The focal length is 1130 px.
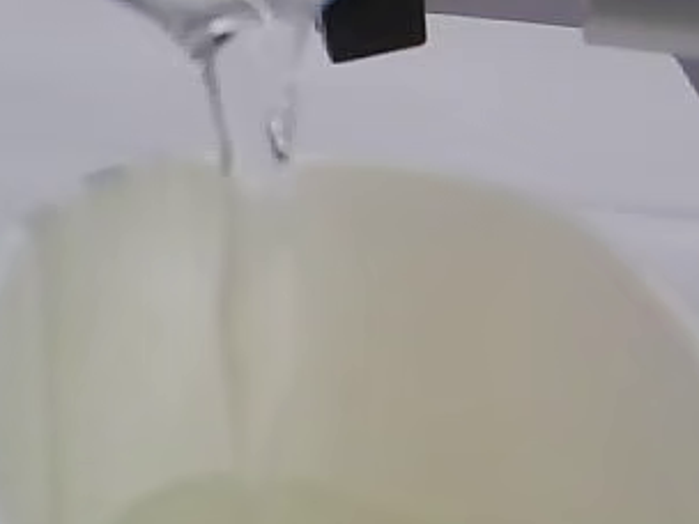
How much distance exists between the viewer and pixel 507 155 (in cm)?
39.0

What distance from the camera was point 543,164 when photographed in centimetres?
38.7

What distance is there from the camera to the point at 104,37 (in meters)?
0.447

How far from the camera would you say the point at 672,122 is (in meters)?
0.429

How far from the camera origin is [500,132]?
1.334 ft

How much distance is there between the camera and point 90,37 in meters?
0.446

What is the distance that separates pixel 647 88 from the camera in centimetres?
45.9

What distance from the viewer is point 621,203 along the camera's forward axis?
368 millimetres

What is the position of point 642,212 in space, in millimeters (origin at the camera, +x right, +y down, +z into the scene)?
(91, -15, 363)

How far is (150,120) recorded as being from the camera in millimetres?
385
